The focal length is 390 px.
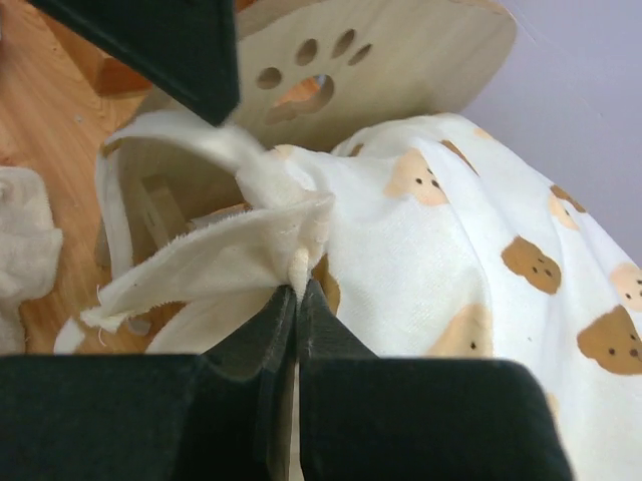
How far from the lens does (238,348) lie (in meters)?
0.082

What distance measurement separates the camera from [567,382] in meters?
0.199

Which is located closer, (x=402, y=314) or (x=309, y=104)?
(x=402, y=314)

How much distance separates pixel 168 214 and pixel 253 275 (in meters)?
0.125

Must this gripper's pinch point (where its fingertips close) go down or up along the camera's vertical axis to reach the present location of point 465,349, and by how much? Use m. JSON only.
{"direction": "down", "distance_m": 0.025}

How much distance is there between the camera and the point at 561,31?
40.0 centimetres

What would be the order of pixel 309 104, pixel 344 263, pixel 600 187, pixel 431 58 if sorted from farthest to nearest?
1. pixel 600 187
2. pixel 431 58
3. pixel 309 104
4. pixel 344 263

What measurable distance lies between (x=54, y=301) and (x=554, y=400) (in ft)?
1.049

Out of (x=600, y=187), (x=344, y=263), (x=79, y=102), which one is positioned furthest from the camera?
(x=600, y=187)

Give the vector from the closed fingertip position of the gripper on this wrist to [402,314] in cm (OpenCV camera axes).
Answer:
(3.9, 1.0, 0.0)

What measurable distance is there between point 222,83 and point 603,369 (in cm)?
23.8

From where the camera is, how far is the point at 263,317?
0.102 meters

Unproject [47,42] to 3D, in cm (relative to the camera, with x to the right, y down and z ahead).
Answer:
(-26.7, -19.3, 38.1)

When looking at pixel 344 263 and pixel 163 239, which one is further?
pixel 163 239

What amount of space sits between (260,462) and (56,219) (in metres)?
0.318

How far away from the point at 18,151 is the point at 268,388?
1.202 feet

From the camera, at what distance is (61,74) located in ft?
1.219

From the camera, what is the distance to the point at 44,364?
0.108ft

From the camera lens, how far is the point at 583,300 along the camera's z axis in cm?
22.5

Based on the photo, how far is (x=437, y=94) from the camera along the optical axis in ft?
1.192

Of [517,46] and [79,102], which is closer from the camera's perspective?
[79,102]

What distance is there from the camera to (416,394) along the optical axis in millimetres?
31

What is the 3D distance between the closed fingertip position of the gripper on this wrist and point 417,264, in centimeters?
4.7

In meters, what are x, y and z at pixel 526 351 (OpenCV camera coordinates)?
(0.092, 0.050, 0.172)

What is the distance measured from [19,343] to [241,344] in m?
0.241

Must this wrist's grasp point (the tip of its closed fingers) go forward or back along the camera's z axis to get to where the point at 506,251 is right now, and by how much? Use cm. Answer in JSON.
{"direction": "forward", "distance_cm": 4.1}

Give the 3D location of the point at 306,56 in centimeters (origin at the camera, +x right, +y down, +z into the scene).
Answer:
(-0.6, -9.8, 20.9)
